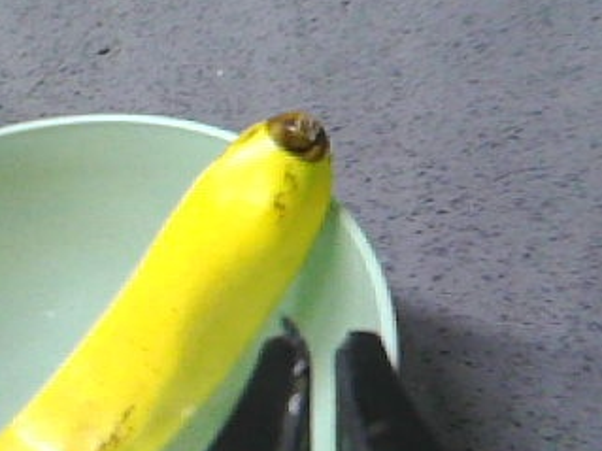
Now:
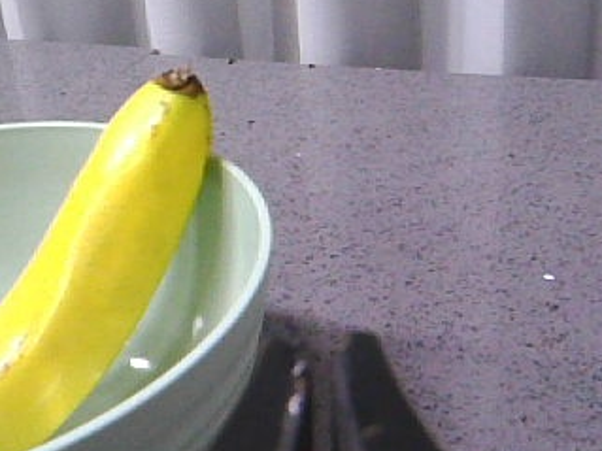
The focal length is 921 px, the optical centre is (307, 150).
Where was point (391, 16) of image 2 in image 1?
out of view
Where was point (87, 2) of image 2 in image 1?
out of view
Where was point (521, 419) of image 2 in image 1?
out of view
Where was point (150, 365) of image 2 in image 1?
hidden
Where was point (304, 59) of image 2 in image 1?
out of view
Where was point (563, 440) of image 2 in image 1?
out of view
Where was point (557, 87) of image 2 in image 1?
out of view
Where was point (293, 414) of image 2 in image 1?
on the gripper
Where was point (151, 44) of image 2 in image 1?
out of view
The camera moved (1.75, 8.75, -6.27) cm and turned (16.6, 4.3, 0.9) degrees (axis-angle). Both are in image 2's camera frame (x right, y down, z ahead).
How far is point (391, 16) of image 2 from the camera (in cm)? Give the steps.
Same point in image 1: out of view, so can't triangulate
Depth by eye ≈ 67.0 cm
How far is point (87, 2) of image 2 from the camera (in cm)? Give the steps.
Same point in image 1: out of view, so can't triangulate
Depth by eye ≈ 74.1 cm
